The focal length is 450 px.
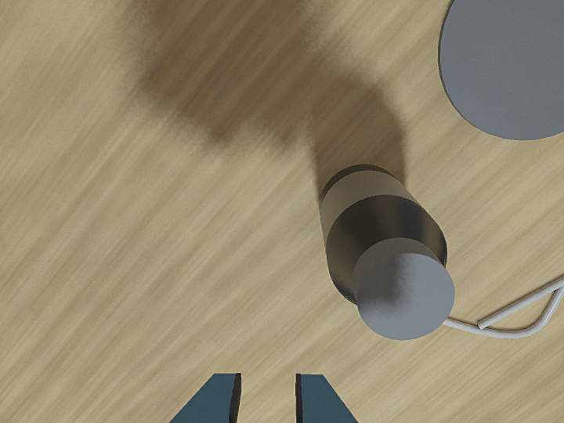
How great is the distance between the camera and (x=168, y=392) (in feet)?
0.89

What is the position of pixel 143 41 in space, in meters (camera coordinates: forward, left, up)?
(0.213, 0.065, 0.080)

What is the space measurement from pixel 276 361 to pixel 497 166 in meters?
0.16

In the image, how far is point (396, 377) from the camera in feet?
0.86

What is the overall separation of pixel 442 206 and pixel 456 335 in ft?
0.25

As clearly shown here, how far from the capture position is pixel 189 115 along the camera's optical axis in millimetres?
222

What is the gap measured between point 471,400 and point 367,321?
0.553 feet

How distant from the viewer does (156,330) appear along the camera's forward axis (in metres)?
0.26

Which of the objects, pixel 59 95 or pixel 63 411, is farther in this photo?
pixel 63 411

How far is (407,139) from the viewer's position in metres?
0.22

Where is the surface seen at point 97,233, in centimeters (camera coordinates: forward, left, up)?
(24.3, 9.9, -1.2)

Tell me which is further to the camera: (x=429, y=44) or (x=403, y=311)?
(x=429, y=44)

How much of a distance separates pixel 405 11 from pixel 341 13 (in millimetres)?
29

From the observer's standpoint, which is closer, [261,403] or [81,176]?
[81,176]

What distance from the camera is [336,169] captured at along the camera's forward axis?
0.23 metres

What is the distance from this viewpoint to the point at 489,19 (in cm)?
20.1

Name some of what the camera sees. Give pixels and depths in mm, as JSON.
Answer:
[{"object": "coaster", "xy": [505, 66], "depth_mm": 207}, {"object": "bottle", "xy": [385, 253], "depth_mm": 139}]

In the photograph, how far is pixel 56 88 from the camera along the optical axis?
8.68 inches
